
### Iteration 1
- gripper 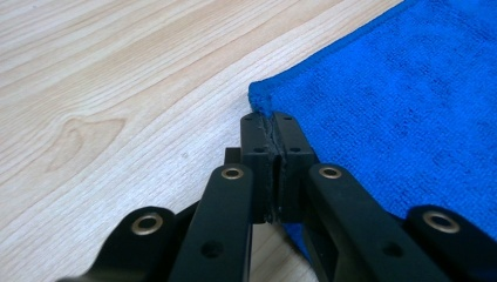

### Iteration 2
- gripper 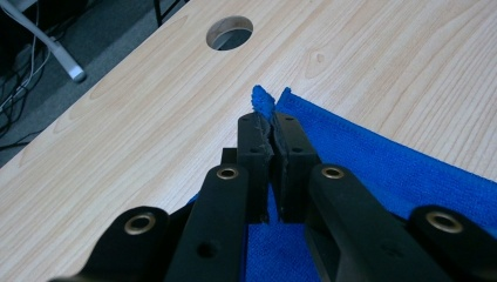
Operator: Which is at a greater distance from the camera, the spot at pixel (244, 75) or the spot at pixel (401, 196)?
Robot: the spot at pixel (244, 75)
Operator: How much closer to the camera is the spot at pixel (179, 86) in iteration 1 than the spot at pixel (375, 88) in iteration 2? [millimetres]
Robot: 65 millimetres
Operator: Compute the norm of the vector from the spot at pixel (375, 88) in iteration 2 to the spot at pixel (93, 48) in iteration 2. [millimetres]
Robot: 1663 millimetres
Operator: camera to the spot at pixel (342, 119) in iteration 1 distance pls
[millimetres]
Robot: 111 millimetres
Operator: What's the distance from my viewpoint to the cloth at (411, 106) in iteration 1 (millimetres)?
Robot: 120 millimetres
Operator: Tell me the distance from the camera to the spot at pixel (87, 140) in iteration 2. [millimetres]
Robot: 235 millimetres
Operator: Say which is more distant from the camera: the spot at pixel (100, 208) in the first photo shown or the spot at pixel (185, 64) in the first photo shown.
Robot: the spot at pixel (185, 64) in the first photo shown
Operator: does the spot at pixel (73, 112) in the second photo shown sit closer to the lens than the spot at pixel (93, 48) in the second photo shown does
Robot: yep
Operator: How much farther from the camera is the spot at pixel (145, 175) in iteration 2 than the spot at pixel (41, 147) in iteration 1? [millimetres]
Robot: 90 millimetres
